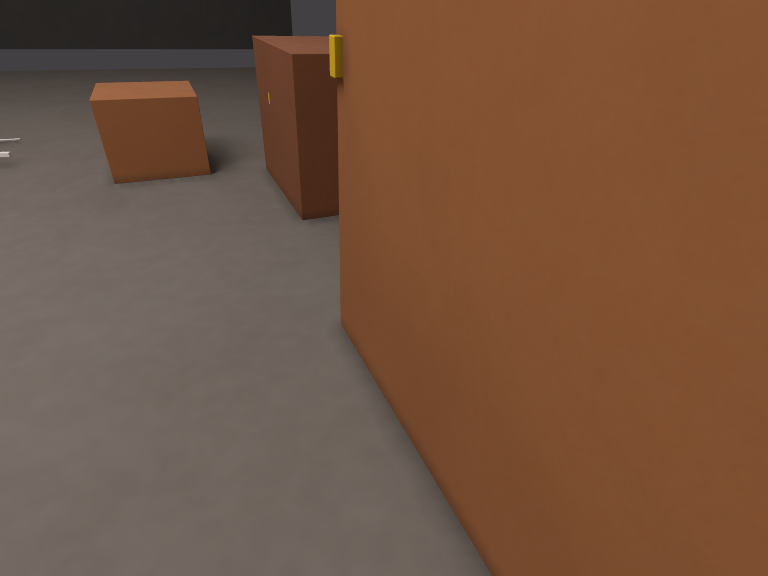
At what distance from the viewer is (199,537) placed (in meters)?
0.623

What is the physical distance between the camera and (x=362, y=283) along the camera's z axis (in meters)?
0.837

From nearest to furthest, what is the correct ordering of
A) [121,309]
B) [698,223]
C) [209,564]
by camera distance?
[698,223]
[209,564]
[121,309]

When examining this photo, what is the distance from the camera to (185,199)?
159.9 centimetres

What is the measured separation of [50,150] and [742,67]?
248.4cm

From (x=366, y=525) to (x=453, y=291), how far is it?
37.5 cm

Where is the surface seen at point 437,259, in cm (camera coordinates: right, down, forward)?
(6.7, -3.6, 55.9)

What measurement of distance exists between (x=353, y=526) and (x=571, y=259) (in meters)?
0.507

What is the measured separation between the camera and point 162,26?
16.717 ft

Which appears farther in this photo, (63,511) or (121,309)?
(121,309)

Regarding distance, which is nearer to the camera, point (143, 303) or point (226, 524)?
point (226, 524)

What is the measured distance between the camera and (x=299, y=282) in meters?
1.177

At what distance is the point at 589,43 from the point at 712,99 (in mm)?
97

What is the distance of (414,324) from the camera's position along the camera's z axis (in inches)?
26.01

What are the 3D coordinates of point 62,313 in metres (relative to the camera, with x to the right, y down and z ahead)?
(-0.744, 0.059, 1.026)

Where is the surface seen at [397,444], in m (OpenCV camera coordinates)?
(0.023, 0.270, 0.766)

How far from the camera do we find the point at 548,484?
1.461ft

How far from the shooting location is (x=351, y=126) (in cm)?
73.0

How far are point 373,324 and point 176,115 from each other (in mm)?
1333

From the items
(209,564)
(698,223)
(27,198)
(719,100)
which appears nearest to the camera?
(719,100)

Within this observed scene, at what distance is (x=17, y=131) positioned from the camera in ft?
7.248

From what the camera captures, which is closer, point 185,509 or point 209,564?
point 209,564

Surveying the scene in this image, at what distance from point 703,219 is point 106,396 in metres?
0.936
